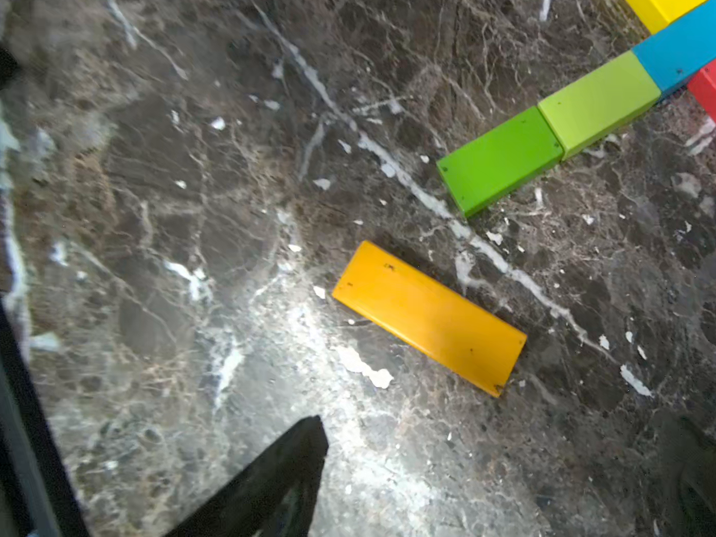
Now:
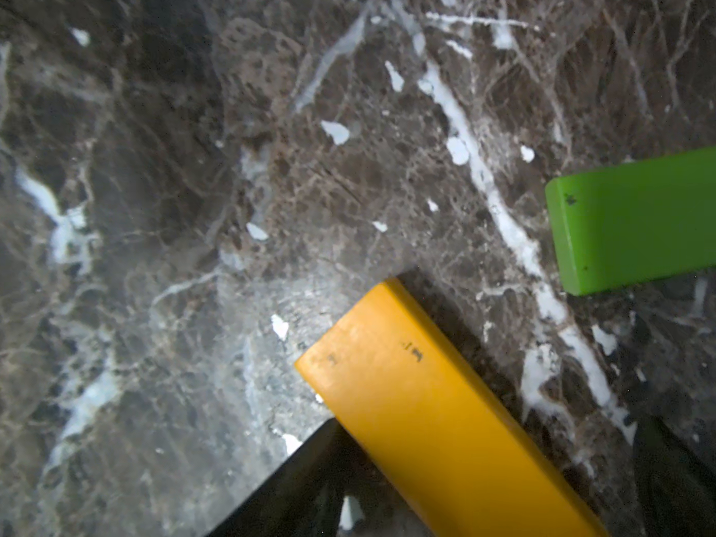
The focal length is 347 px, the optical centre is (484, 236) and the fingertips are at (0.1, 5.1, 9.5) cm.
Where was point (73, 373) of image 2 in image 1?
[216, 355]
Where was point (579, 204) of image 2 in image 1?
[450, 169]
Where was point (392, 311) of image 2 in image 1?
[373, 251]
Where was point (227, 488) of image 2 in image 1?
[313, 388]
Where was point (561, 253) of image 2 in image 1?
[455, 200]
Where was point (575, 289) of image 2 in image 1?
[464, 213]
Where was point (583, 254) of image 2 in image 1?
[459, 192]
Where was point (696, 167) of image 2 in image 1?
[503, 132]
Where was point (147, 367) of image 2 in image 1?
[254, 338]
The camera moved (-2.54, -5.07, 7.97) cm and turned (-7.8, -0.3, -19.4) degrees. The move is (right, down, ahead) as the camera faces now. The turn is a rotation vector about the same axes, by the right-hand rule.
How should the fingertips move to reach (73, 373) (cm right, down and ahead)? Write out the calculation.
Match in image 1: (216, 355)
Lens distortion: small
Without the rotation = (216, 355) rotated by (7.8, 0.3, 19.4) degrees = (208, 213)
Parallax in y = 213 - 373 = -160 px
Pixels from centre = 213 - 236 = -23 px
Depth = (focal length * move down - pixels from centre * move ahead) / parallax = (347 * (-5.07) - (-23) * 7.97) / (-160) = (-1759.29 - (-183.31)) / (-160) = -1575.98 / (-160) = 9.8 cm
Right of the camera ~ -11.7 cm
Down from the camera ~ 3.6 cm
From the fingertips = (right, down, depth) - fingertips = (-11.7, 3.6, 9.8) - (0.1, 5.1, 9.5) = (-11.8, -1.5, 0.3) cm
Between the fingers? no
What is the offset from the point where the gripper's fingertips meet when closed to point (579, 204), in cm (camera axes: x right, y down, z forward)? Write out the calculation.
Match in image 1: (450, 169)
Lens distortion: small
Without the rotation = (450, 169) rotated by (7.8, 0.3, 19.4) degrees = (484, 112)
Parallax in x = 484 - 579 = -95 px
Pixels from centre = 484 - 484 = 0 px
Depth = (focal length * move right - pixels from centre * move ahead) / parallax = (347 * (-2.54) - 0 * 7.97) / (-95) = (-881.38 - 0) / (-95) = -881.38 / (-95) = 9.3 cm
Right of the camera = (x - centre x) * depth / focal length = (579 - 484) * 9.3 / 347 = 2.5 cm
Down from the camera = (y - centre y) * depth / focal length = (204 - 236) * 9.3 / 347 = -0.9 cm
From the fingertips = (right, down, depth) - fingertips = (2.5, -0.9, 9.3) - (0.1, 5.1, 9.5) = (2.4, -6.0, -0.2) cm
Between the fingers? no
